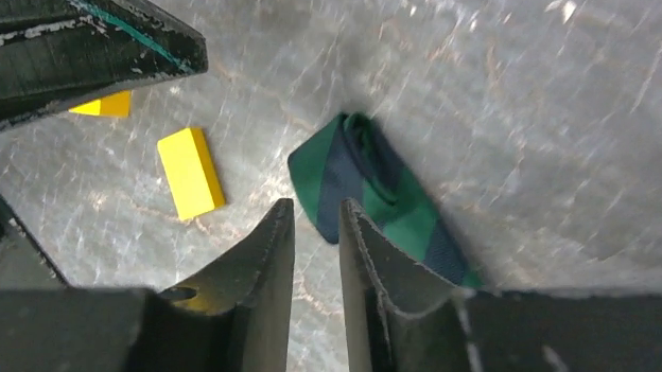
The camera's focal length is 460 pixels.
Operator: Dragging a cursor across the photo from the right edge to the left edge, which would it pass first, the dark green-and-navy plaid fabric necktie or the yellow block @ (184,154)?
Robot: the dark green-and-navy plaid fabric necktie
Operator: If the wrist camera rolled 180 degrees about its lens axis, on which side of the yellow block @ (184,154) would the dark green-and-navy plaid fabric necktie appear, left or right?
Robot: left
